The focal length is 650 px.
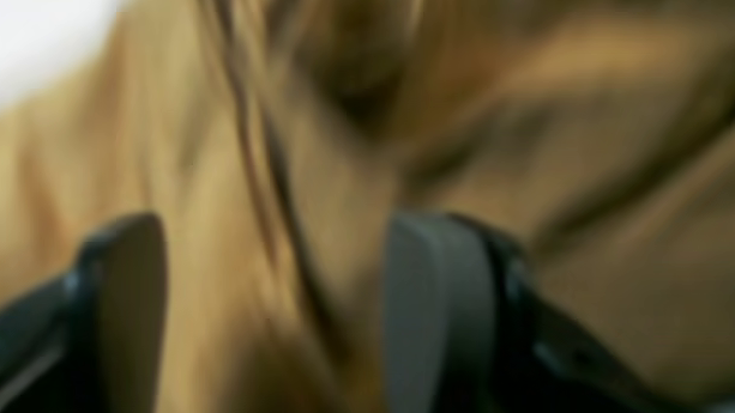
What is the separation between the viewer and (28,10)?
0.228 m

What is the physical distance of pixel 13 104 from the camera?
0.203 meters

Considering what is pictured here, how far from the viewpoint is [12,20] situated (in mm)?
226

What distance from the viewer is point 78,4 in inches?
8.98
